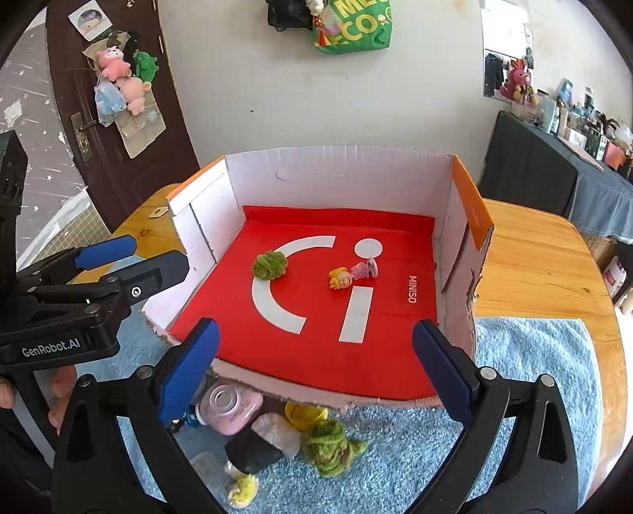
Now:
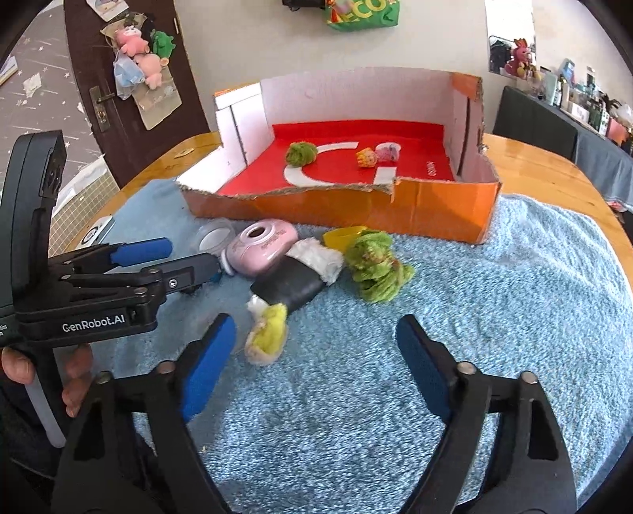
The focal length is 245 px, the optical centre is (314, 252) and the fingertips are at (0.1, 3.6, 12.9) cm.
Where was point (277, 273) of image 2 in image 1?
[246, 444]
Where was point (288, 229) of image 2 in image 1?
[252, 399]
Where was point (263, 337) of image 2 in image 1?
[239, 495]
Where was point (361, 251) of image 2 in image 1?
[313, 451]
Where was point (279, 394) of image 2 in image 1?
out of view
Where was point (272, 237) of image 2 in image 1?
[238, 409]
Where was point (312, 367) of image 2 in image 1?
[278, 508]
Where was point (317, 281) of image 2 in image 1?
[280, 453]
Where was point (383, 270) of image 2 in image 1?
[331, 465]
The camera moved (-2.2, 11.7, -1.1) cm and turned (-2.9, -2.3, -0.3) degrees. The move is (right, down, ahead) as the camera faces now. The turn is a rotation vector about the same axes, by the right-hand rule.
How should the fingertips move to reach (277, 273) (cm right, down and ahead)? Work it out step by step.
In image 1: (246, 444)
Lens distortion: too large to triangulate
Depth ~ 14.8 cm
Right of the camera = (x - centre x) * depth / focal length = (277 - 314) * 14.8 / 245 = -2.2 cm
Down from the camera = (y - centre y) * depth / focal length = (273 - 252) * 14.8 / 245 = 1.3 cm
From the fingertips = (right, down, depth) - fingertips = (-2.2, 1.3, 14.8) - (0.1, 3.6, 12.9) = (-2.3, -2.3, 1.9) cm
Between the fingers? no
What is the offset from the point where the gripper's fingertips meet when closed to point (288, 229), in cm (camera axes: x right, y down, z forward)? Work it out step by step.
In image 1: (252, 399)
Lens distortion: too large to triangulate
Depth ~ 17.2 cm
Right of the camera = (x - centre x) * depth / focal length = (288 - 314) * 17.2 / 245 = -1.8 cm
Down from the camera = (y - centre y) * depth / focal length = (229 - 252) * 17.2 / 245 = -1.6 cm
From the fingertips = (right, down, depth) - fingertips = (-1.8, -1.6, 17.2) - (0.1, 3.6, 12.9) = (-1.9, -5.2, 4.3) cm
Between the fingers? no
